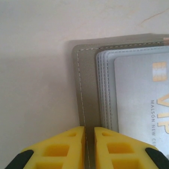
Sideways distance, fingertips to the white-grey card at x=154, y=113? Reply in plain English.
The side-to-side move that centers the gripper on the white-grey card at x=154, y=113 is 1.5 inches right.
